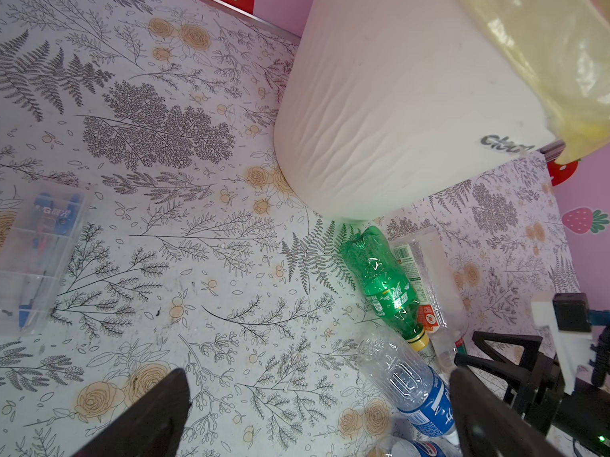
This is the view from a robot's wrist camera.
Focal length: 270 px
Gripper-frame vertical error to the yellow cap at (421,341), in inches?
Down by 7.5 inches.

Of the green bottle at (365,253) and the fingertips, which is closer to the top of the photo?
The green bottle at (365,253).

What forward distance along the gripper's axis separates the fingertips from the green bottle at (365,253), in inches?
Approx. 9.0 inches.

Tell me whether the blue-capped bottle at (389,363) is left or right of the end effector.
Right.

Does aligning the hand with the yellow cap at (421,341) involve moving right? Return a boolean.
True

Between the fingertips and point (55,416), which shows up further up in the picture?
The fingertips.

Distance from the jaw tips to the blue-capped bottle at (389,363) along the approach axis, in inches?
Approx. 5.8 inches.

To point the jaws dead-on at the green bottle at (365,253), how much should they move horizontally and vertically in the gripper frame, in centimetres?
Right by 6.0 centimetres; down by 8.9 centimetres.

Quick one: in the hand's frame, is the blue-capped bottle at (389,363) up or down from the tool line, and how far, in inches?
Down by 6.9 inches.

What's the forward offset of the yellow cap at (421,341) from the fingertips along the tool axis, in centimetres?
Approx. 18.9 centimetres.

